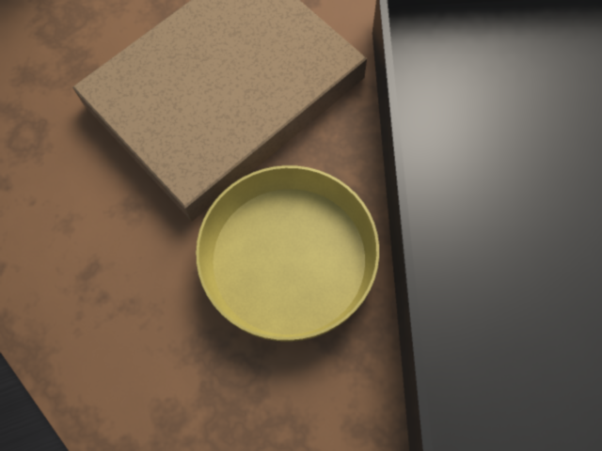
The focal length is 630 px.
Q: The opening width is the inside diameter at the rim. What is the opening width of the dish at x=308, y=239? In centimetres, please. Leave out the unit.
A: 7
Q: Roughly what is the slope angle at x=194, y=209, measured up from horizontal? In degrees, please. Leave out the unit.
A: 90
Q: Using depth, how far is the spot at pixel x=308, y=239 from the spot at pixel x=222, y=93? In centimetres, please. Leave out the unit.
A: 8
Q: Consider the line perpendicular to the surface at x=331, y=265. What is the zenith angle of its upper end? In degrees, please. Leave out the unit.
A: 0
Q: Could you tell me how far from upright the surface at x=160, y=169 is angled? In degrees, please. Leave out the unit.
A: 89
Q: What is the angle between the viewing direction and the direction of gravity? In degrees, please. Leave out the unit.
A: 20
